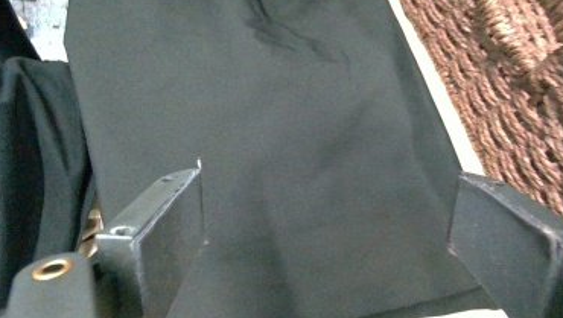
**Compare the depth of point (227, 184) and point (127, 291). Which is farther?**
point (227, 184)

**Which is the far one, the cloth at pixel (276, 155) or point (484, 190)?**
the cloth at pixel (276, 155)

